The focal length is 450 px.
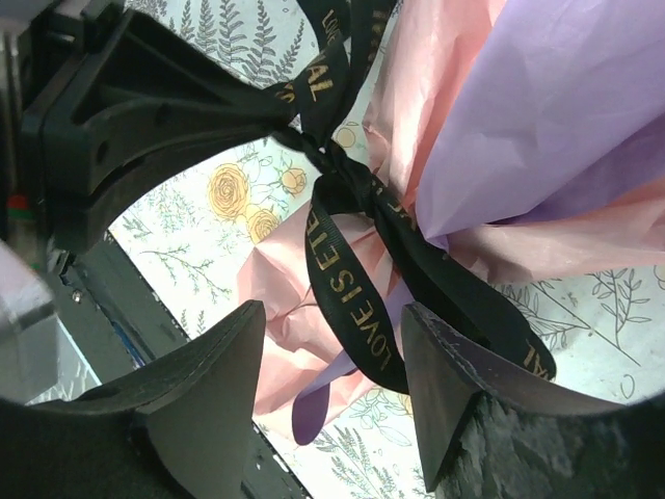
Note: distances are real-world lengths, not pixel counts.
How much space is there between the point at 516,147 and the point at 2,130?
0.491 ft

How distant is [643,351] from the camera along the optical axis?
196 millimetres

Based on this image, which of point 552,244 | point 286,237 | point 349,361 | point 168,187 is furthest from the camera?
point 168,187

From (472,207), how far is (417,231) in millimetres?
35

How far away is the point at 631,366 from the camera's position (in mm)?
198

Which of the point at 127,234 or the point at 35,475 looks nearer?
the point at 35,475

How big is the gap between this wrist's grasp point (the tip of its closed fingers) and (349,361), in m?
0.055

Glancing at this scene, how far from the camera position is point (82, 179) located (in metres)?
0.131

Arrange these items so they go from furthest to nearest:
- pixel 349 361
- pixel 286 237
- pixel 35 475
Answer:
pixel 286 237
pixel 349 361
pixel 35 475

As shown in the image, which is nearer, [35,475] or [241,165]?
[35,475]

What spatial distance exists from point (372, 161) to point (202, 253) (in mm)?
176

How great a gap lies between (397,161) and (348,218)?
0.115 feet

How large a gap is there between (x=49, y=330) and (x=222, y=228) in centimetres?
21.9

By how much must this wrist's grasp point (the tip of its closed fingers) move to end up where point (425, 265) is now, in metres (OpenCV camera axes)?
(0.039, -0.013, 0.039)

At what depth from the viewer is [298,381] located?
214 mm

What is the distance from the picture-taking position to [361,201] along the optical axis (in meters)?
0.202

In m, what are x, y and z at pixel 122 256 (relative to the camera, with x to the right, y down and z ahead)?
(-0.180, 0.006, 0.383)

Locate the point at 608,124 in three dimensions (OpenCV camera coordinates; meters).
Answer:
(0.080, -0.036, 0.129)

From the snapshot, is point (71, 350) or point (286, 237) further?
point (71, 350)

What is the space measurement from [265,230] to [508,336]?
0.564 ft

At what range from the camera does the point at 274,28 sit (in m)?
0.282

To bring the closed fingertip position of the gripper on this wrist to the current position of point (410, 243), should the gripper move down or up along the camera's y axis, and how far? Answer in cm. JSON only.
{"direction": "up", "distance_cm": 2.2}

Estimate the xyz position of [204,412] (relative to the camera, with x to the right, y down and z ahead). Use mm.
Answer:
(-24, 30, 83)

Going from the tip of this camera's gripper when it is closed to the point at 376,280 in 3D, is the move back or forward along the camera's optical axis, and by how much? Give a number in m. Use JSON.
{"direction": "forward", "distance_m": 0.051}

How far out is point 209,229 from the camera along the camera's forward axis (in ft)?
1.073

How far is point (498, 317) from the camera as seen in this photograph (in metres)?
0.188

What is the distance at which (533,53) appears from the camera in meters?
0.122
